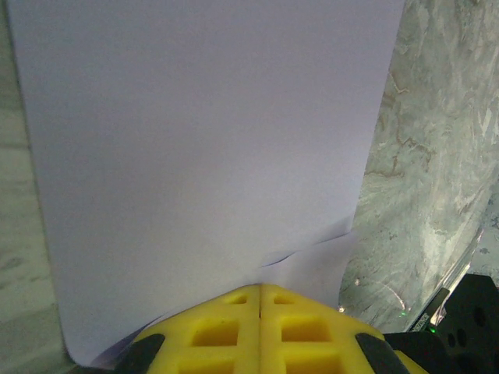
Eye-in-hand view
Input: Please estimate the fingertips' distance from the paper located at x=201, y=128.
A. 13 millimeters B. 123 millimeters C. 58 millimeters D. 27 millimeters
Output: C. 58 millimeters
